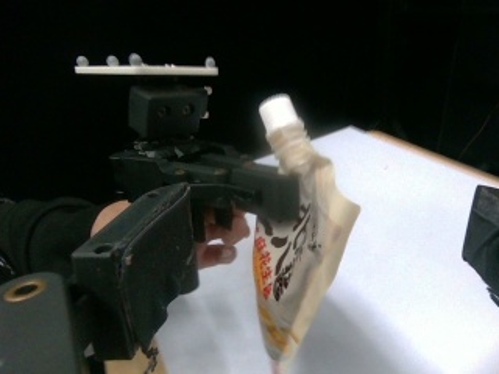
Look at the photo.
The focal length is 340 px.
width across the white ribbed screw cap: 1.5 cm
the white ribbed screw cap depth estimate: 16.2 cm
dist the white ribbed screw cap @ (279, 116) to the cream spouted pouch @ (300, 245): 6.2 cm
